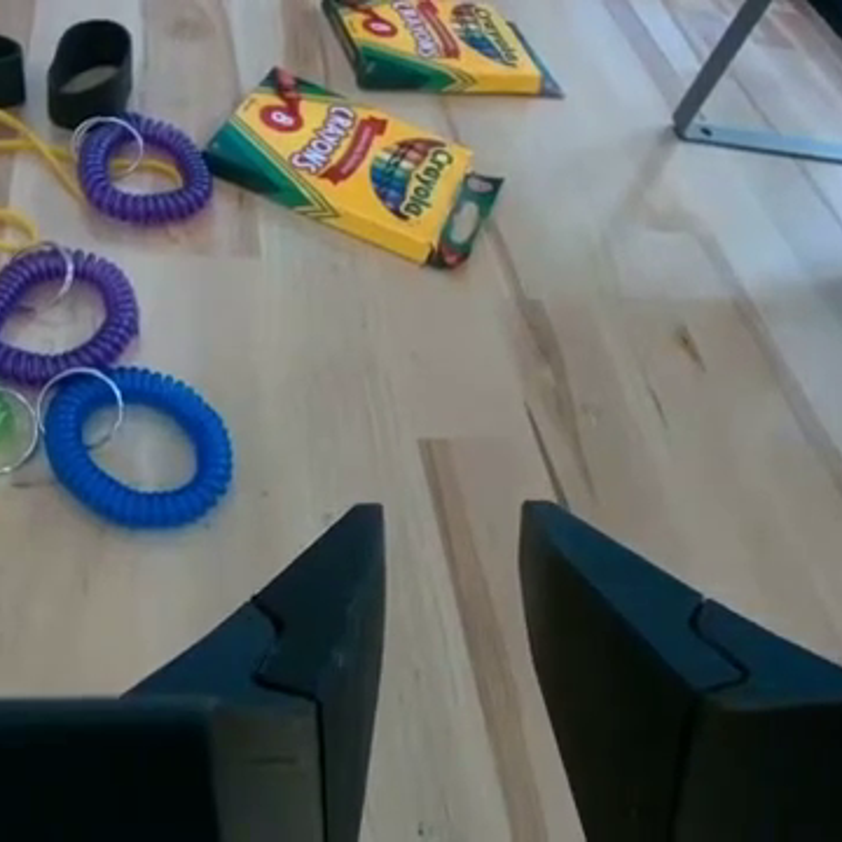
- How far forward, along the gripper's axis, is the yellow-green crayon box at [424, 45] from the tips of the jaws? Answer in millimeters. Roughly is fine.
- 321 millimetres
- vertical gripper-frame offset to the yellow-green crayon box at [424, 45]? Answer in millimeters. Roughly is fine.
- 96 millimetres up
